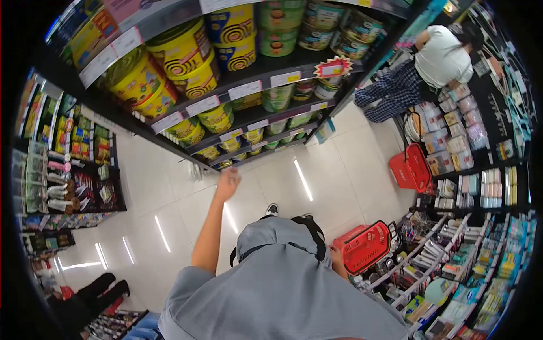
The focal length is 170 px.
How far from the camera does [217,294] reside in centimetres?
19.6

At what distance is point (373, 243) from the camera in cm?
131.1

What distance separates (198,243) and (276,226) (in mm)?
253

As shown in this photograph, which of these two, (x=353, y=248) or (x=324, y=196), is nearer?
(x=353, y=248)

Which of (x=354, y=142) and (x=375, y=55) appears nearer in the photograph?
(x=375, y=55)

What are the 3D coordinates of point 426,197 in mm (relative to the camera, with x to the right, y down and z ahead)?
(1655, 300, 1379)

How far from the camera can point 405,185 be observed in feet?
4.447

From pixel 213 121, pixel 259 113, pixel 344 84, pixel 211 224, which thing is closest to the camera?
pixel 211 224

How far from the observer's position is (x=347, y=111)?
154.6 centimetres

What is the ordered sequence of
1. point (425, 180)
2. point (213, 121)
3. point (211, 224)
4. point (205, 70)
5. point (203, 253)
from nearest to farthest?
point (205, 70), point (203, 253), point (211, 224), point (213, 121), point (425, 180)

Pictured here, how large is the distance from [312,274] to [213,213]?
31.9 centimetres

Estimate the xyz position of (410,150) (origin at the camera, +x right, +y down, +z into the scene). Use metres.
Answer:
(1.417, -0.208, 1.444)

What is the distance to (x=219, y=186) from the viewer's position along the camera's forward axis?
0.520m

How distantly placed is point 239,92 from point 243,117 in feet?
1.618

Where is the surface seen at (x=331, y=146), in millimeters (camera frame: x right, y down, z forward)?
(507, -221, 1566)

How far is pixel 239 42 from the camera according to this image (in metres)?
0.336

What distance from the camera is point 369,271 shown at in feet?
4.130

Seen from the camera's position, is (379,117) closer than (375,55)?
No

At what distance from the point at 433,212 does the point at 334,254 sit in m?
1.467

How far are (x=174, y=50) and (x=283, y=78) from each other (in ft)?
1.039

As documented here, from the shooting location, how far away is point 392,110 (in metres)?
1.227

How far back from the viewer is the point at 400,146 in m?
1.550

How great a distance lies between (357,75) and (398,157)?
3.709 feet
